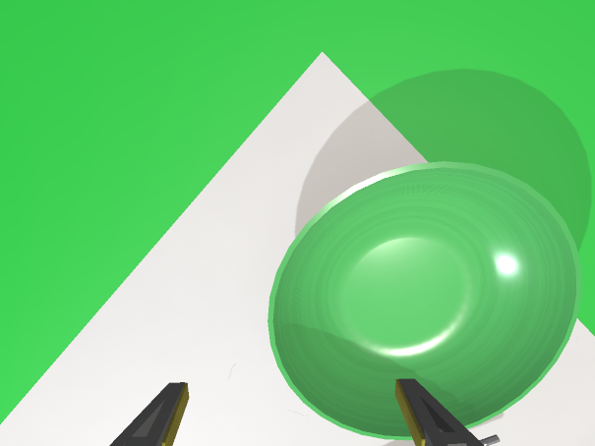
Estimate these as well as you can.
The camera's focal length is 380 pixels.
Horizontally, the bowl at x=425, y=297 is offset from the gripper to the right.
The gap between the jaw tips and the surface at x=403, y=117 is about 16.6 centimeters.
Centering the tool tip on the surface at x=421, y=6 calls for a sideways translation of 6.9 centimeters to the right.
